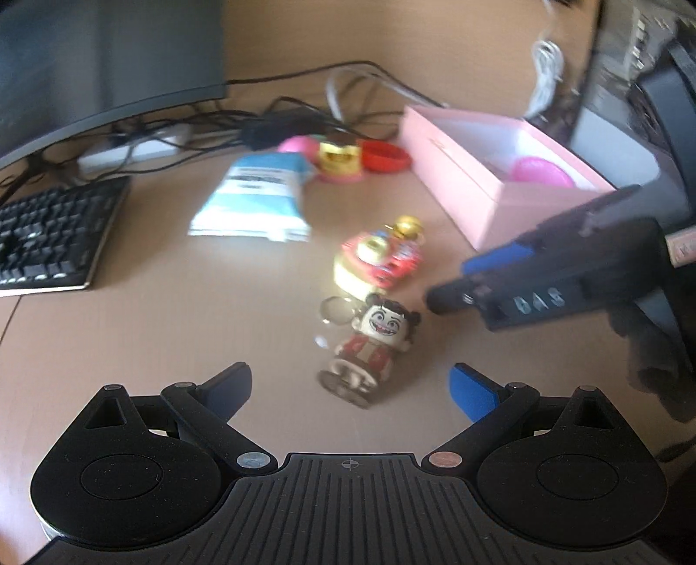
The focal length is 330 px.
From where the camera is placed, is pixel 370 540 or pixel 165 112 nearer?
pixel 370 540

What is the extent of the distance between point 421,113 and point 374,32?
0.500ft

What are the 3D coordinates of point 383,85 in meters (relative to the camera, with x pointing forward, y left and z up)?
(0.400, -0.049, 0.289)

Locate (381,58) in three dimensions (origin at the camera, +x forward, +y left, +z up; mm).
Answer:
(375, -45, 324)

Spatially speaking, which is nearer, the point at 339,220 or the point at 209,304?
the point at 209,304

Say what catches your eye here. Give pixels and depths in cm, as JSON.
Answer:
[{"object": "doll keychain", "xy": [370, 343], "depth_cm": 16.4}]

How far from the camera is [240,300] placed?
208 mm

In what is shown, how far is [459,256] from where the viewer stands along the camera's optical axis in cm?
25.2

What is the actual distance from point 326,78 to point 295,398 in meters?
0.421

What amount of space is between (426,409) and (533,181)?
0.306 m

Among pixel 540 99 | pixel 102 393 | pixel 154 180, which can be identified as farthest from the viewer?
pixel 540 99

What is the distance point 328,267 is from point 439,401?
12.1 cm

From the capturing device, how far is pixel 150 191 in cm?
29.7

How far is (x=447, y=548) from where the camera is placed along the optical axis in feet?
0.121

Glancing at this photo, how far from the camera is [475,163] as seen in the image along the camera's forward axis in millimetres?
235

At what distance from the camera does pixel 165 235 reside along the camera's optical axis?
249 mm

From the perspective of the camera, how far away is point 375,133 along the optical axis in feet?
1.367

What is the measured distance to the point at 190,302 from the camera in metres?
0.203
